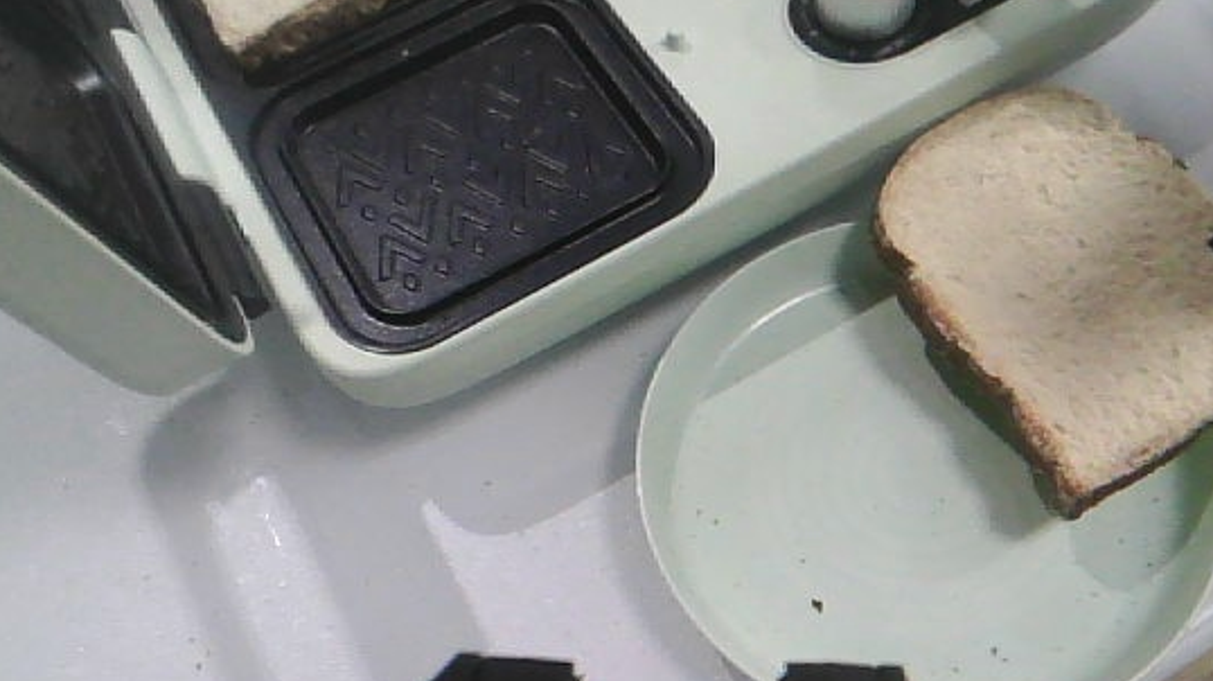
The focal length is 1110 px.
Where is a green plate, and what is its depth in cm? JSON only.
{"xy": [837, 515], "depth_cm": 36.8}
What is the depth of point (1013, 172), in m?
0.384
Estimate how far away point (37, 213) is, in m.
0.231
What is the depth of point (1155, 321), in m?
0.357
